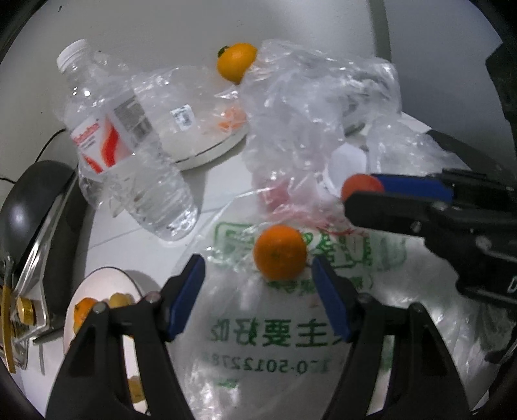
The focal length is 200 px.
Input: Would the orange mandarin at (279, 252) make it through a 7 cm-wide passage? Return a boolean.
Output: True
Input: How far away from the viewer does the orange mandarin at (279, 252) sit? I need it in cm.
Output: 13.0 cm
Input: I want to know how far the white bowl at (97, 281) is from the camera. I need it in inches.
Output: 6.4 in
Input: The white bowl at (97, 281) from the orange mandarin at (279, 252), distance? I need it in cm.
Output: 21.0 cm
